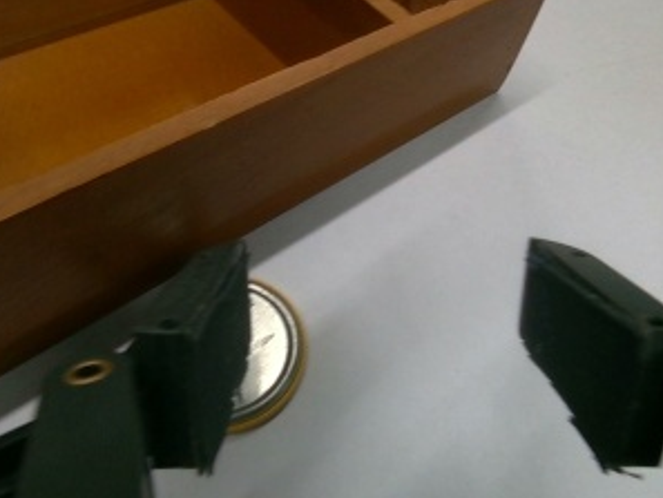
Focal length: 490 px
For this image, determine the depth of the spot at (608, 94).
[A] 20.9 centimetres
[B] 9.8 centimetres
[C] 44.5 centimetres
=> A
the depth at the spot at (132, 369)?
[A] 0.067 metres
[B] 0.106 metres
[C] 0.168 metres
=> A
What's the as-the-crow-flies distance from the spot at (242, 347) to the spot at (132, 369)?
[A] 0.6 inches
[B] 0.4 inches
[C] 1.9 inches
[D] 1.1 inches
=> D
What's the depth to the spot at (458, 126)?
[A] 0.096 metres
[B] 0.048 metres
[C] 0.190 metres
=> C
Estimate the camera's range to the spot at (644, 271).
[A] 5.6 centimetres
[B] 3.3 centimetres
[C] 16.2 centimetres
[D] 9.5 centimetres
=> C
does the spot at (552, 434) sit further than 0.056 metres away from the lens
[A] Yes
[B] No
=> A
